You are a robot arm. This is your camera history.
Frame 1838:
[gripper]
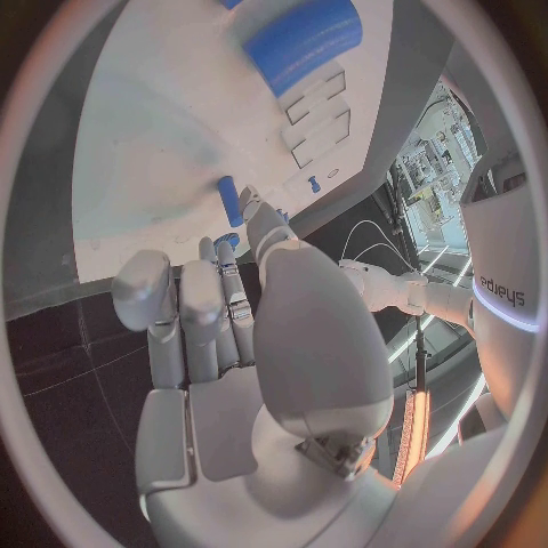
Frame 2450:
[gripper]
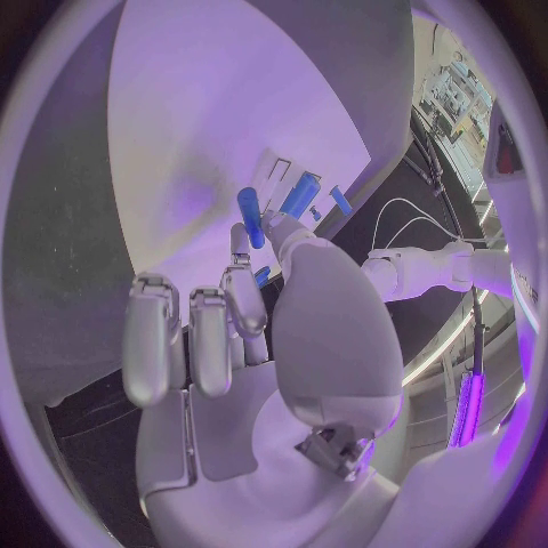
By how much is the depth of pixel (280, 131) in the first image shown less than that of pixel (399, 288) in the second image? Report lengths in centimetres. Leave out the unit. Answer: 18.0
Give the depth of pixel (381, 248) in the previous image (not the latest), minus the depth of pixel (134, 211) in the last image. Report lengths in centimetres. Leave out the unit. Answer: 57.4
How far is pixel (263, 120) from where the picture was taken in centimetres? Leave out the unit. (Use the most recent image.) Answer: 8.8
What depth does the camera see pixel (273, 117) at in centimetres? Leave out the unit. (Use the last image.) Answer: 9.0
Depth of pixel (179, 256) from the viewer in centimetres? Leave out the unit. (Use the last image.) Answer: 14.0
